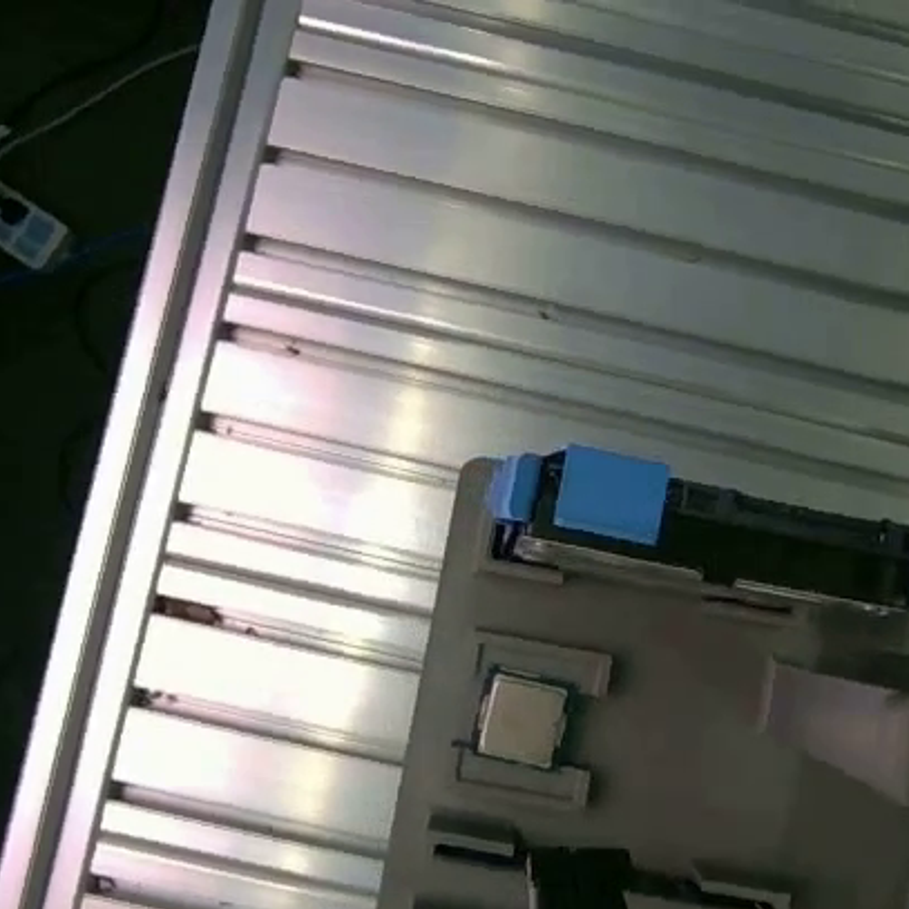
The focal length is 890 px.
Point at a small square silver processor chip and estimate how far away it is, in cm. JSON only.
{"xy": [525, 713], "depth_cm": 35.3}
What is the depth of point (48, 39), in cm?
121.5
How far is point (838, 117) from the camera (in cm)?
38.8
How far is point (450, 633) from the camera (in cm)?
36.6
